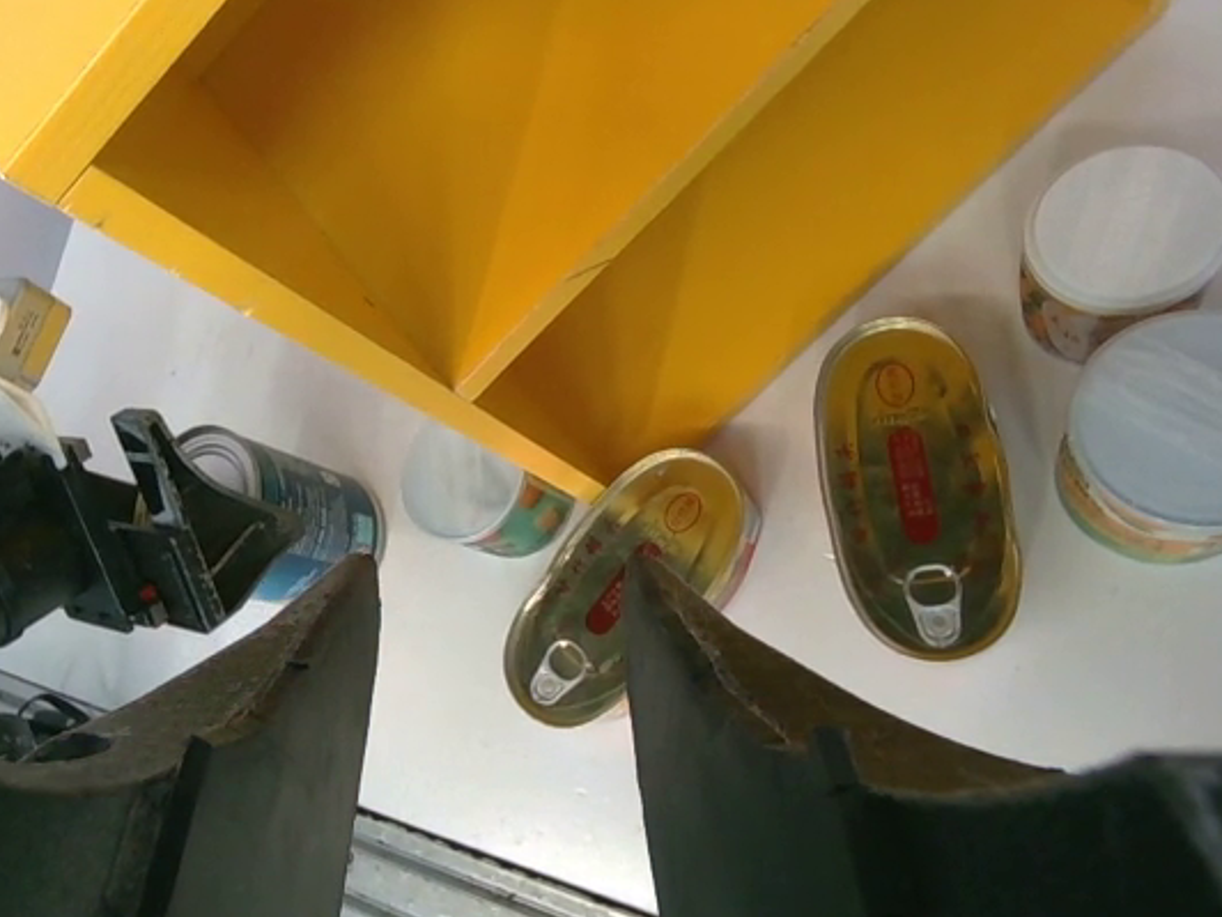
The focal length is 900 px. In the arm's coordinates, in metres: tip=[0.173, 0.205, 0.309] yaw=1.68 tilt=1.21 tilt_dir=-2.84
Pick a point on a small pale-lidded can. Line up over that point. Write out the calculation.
Small pale-lidded can: pixel (1131, 230)
Spot straight below the gripper: (793, 664)
Offset right in the image ≈ 0.145 m
Offset up in the image ≈ 0.148 m
Image right, in the arm's axes = (cos(yaw), sin(yaw)) = (cos(1.68), sin(1.68)) = (-0.109, 0.994)
Image up, in the arm's axes = (-sin(yaw), cos(yaw)) = (-0.994, -0.109)
Move = offset right * image right + offset up * image up = 0.145 * (-0.109, 0.994) + 0.148 * (-0.994, -0.109) = (-0.163, 0.128) m
Goal = tip + move = (0.173, 0.205) + (-0.163, 0.128) = (0.010, 0.333) m
Distance to move = sqrt((-0.163)^2 + 0.128^2) = 0.207 m
Already lined up (within 0.02 m)? 0.207 >= 0.02, so no
